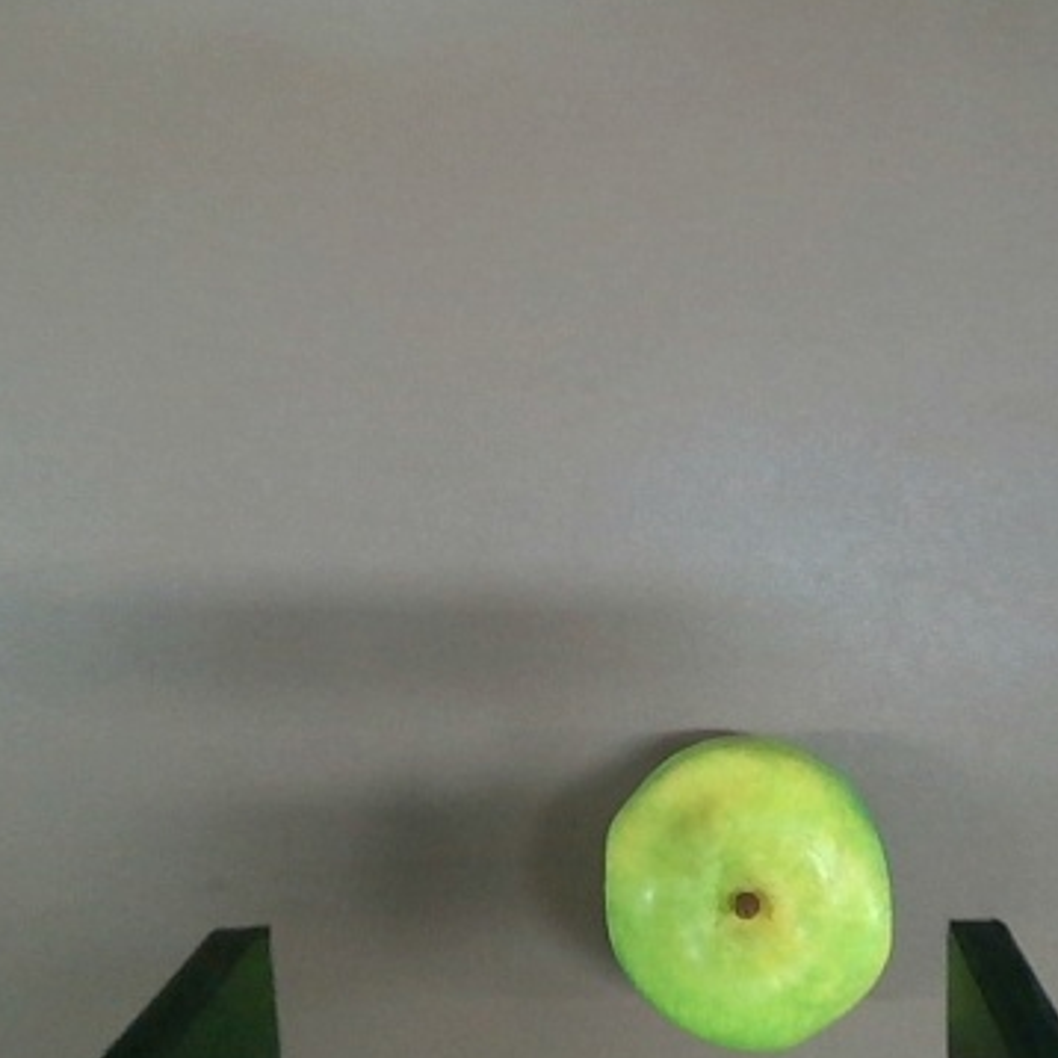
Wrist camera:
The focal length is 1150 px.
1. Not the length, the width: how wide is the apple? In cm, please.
7.4
